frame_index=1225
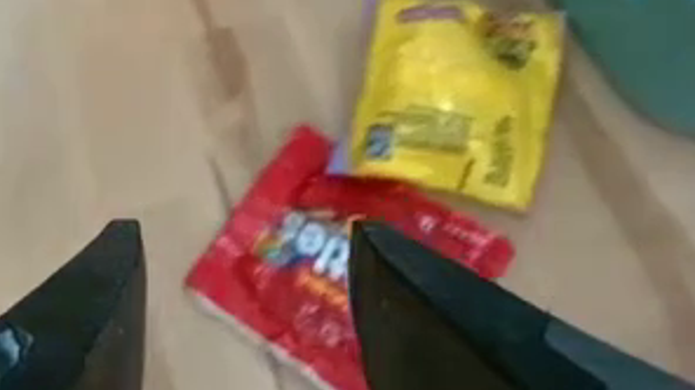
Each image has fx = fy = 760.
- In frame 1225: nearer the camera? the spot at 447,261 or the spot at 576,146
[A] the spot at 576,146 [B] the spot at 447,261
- [B] the spot at 447,261
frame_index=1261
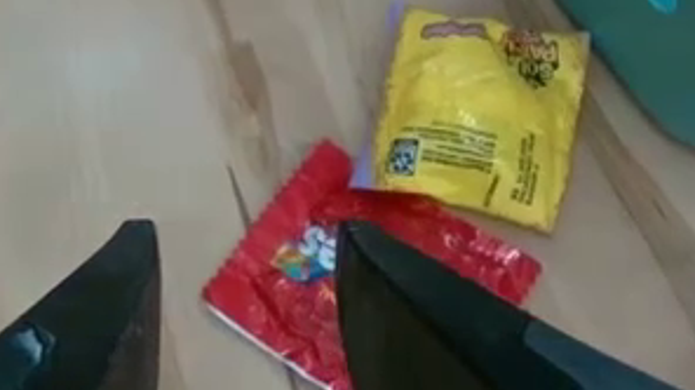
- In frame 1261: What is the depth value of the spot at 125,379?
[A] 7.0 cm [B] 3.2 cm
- [A] 7.0 cm
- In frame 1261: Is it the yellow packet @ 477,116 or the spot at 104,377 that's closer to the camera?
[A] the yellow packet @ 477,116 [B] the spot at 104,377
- [B] the spot at 104,377
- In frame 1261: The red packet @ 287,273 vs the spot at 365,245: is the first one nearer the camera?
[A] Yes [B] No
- [B] No
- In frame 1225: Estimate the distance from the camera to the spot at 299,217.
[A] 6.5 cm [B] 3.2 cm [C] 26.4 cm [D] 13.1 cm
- [C] 26.4 cm
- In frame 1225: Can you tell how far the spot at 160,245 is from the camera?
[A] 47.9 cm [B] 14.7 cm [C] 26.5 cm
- [C] 26.5 cm
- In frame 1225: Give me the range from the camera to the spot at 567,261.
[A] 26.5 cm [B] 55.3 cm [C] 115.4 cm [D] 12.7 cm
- [A] 26.5 cm
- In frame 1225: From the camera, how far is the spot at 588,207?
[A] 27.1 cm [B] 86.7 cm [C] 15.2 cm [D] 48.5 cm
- [A] 27.1 cm
